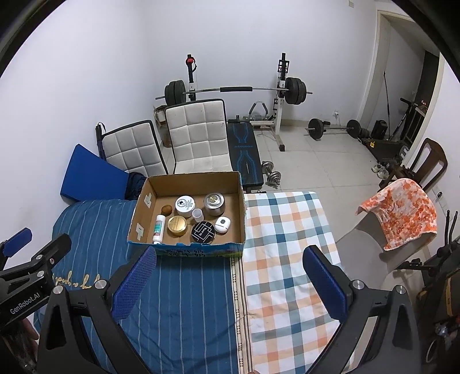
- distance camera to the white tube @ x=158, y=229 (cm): 51.8
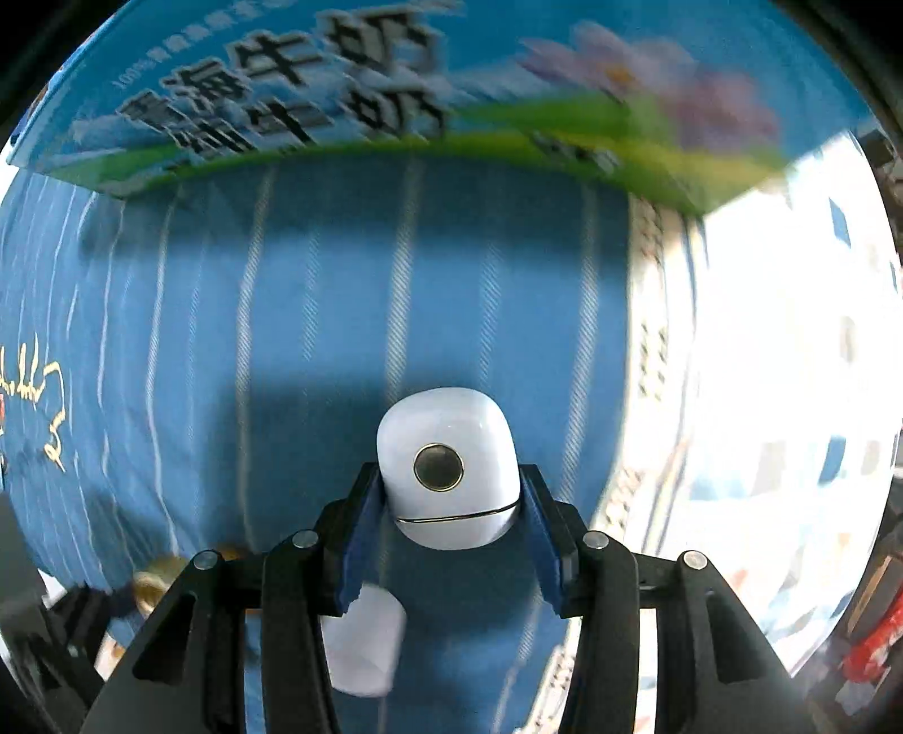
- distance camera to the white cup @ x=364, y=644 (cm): 9.8
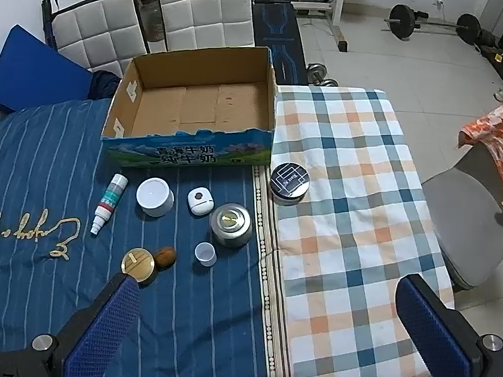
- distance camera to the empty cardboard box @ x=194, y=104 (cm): 67.6
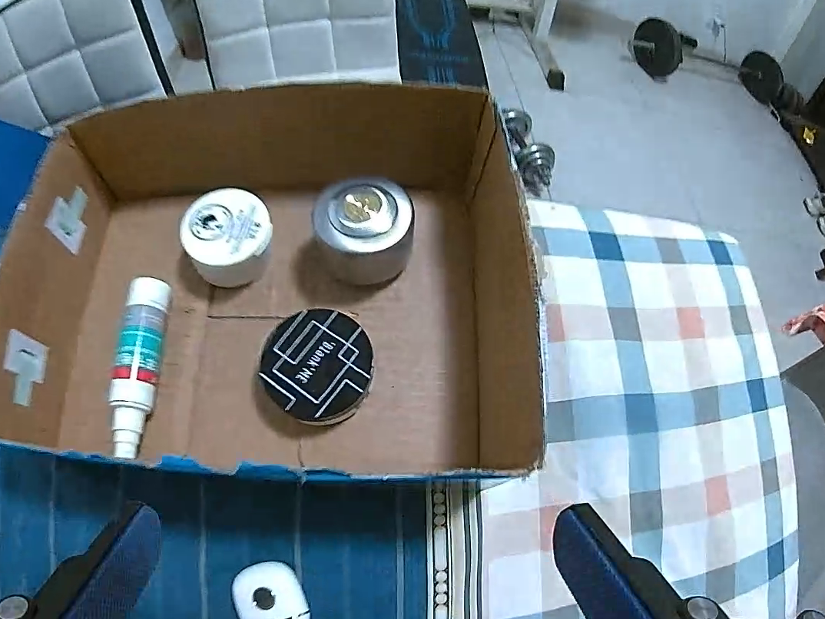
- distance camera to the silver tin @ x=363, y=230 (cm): 29.0
